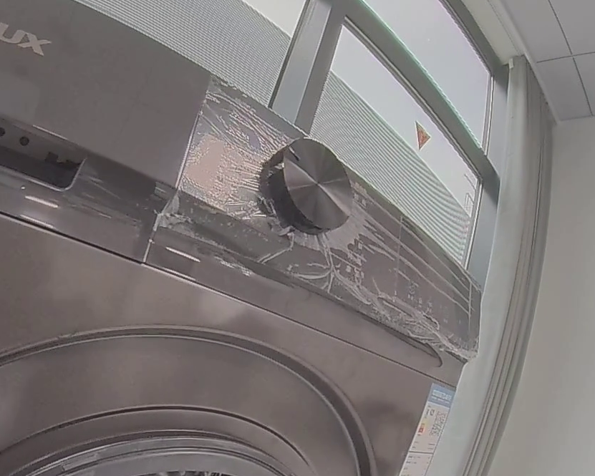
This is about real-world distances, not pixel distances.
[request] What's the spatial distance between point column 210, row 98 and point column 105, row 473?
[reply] about 21.4 centimetres
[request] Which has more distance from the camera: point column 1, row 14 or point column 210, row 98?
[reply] point column 210, row 98
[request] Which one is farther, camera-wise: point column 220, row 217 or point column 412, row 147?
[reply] point column 412, row 147
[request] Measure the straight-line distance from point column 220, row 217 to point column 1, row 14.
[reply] about 14.9 centimetres
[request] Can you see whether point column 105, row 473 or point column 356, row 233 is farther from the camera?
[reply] point column 356, row 233
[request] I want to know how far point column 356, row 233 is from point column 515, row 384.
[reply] about 237.3 centimetres
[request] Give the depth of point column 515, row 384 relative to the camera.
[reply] about 205.0 centimetres
